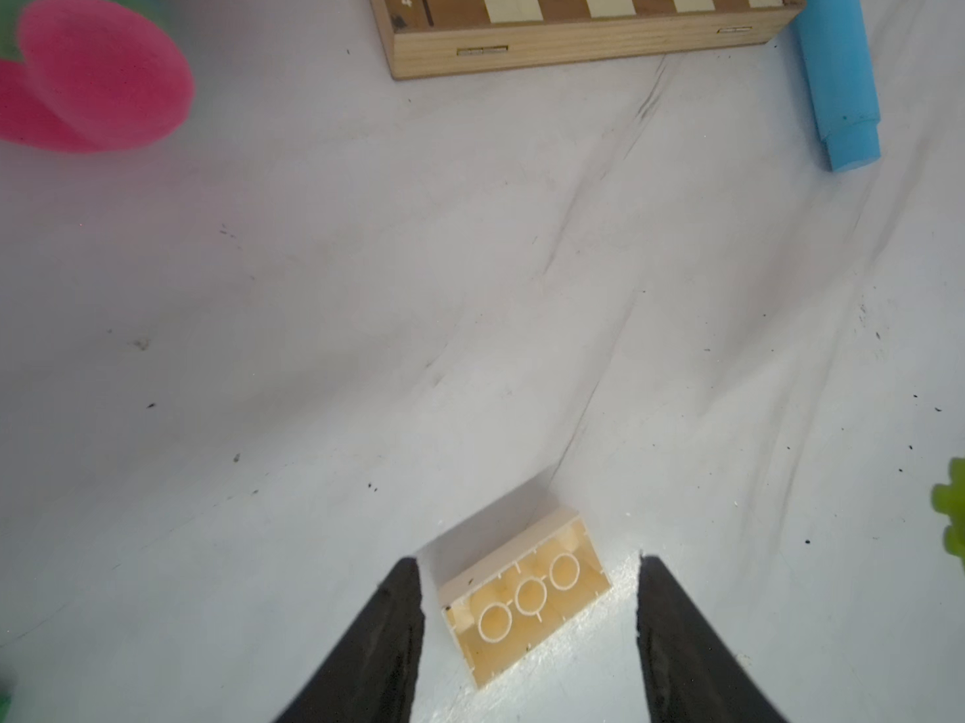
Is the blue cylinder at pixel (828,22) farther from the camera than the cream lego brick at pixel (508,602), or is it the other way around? the blue cylinder
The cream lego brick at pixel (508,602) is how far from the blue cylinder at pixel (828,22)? about 34.2cm
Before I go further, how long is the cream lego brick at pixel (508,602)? about 6.2cm
